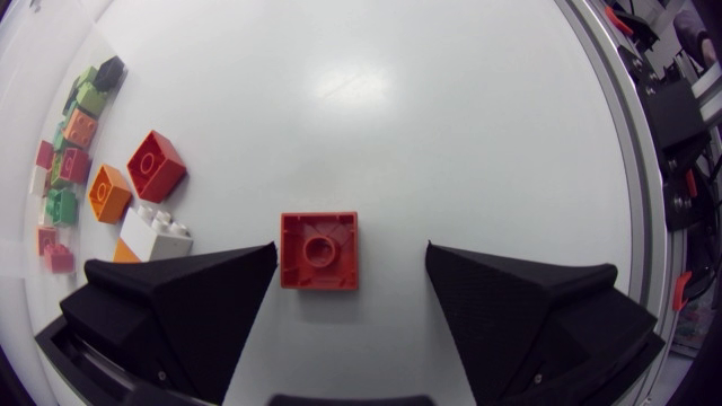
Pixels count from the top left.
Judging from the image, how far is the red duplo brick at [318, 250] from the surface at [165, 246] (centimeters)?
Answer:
~8.2 centimetres.
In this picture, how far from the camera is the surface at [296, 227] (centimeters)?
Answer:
~10.8 centimetres.
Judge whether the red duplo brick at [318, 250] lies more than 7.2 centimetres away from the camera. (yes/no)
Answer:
Yes.
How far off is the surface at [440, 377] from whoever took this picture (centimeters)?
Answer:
~9.9 centimetres.
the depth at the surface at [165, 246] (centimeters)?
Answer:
~10.4 centimetres.
